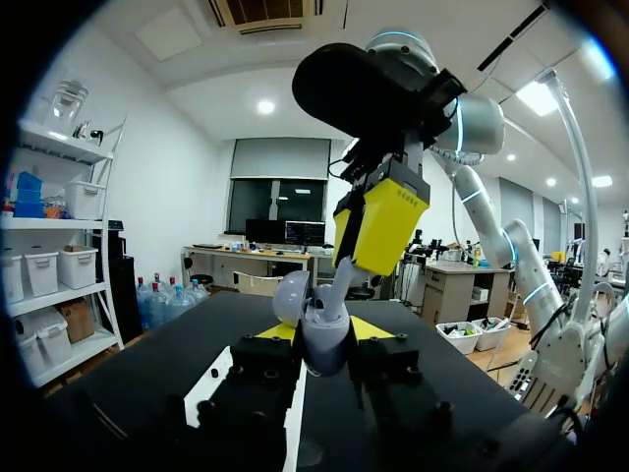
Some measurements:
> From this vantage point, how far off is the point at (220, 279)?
about 2873 millimetres
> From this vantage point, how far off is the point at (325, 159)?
about 3024 millimetres
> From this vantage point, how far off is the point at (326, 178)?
about 3020 millimetres
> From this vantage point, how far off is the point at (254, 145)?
about 3002 millimetres
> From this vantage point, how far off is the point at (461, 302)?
about 1532 millimetres
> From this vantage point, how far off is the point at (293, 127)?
about 2593 millimetres
